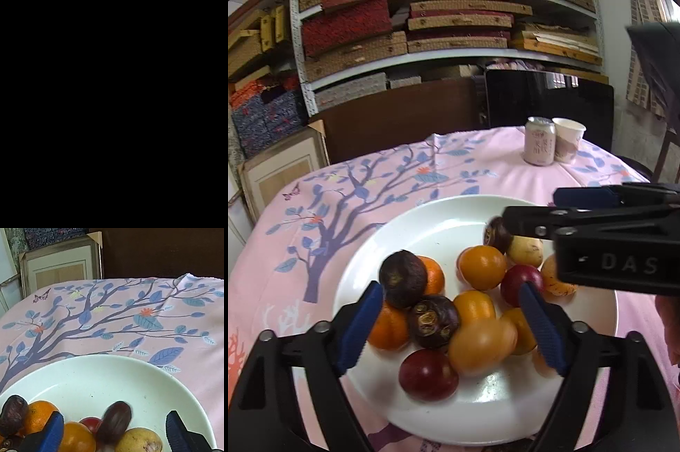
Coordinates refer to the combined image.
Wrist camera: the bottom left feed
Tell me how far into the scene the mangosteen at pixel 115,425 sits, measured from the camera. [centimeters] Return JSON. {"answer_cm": 15.7}
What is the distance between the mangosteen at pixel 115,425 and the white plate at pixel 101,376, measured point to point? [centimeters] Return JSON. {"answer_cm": 9.7}
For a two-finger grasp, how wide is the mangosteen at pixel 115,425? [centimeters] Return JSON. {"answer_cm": 2.2}
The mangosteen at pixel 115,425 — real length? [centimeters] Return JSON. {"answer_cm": 4.1}
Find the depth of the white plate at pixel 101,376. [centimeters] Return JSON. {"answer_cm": 24.6}
